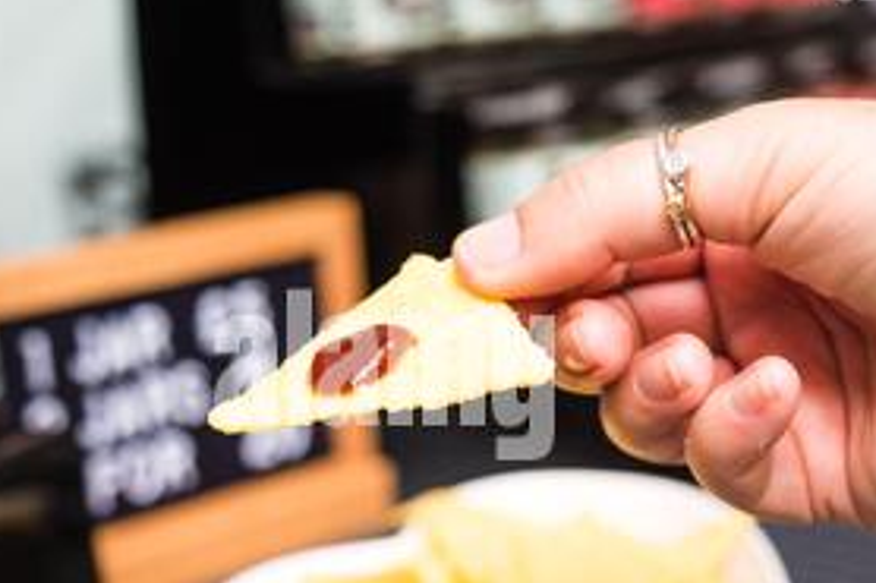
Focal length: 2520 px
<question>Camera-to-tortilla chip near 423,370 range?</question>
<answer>~57.8 centimetres</answer>
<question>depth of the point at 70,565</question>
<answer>~75.8 centimetres</answer>
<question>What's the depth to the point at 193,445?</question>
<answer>~94.1 centimetres</answer>
